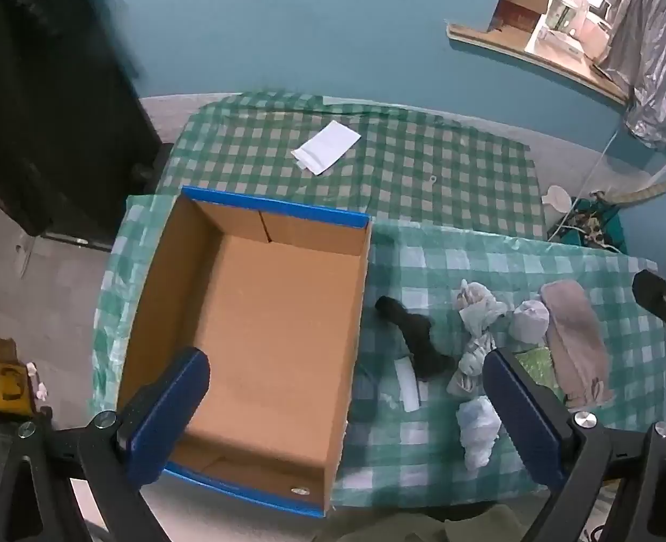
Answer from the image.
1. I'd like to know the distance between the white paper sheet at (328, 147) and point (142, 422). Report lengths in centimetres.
92.9
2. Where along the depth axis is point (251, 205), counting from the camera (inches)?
14.1
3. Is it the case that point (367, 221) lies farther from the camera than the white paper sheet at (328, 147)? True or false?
false
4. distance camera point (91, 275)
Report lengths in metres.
1.147
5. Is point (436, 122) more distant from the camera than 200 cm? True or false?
false
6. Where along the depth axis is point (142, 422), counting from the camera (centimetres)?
7.1
